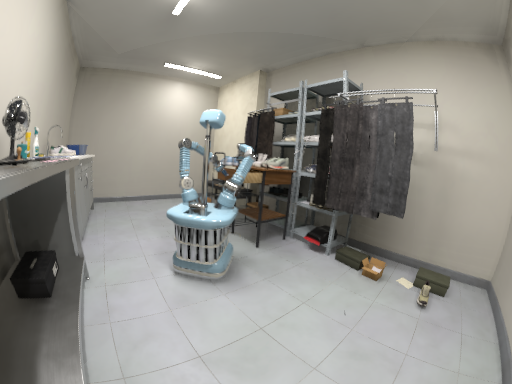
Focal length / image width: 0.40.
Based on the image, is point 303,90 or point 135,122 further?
point 135,122

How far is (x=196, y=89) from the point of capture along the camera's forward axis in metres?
3.958

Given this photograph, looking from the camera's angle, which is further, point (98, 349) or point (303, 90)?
point (303, 90)

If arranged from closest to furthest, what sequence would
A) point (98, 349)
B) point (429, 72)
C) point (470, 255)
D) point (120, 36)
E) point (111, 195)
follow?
point (98, 349) → point (470, 255) → point (429, 72) → point (120, 36) → point (111, 195)

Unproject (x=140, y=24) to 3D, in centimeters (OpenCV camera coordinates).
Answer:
(-143.0, -207.4, 162.4)

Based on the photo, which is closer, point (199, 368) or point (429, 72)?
point (199, 368)

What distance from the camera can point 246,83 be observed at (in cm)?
352.0

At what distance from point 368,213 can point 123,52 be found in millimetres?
3990

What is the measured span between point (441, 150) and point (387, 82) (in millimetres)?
993

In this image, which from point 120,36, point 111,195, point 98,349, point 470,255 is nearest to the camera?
point 98,349

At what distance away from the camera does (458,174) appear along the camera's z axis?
51.15 inches

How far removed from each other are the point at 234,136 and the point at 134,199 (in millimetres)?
2363

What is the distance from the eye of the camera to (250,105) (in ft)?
11.324

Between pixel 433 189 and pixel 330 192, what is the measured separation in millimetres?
1154

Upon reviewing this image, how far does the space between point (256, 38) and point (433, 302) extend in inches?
136.82

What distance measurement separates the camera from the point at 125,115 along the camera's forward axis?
10.301 ft

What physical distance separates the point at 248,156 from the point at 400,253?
1952 mm

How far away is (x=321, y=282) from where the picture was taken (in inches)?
59.92

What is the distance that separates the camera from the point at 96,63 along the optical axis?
2.339 metres

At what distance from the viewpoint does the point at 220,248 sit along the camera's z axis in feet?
4.919

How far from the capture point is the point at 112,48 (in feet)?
6.625

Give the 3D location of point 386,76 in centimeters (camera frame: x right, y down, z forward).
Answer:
(153.7, -136.1, 178.5)

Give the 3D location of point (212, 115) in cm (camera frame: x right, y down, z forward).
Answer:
(-32.7, -57.5, 143.4)
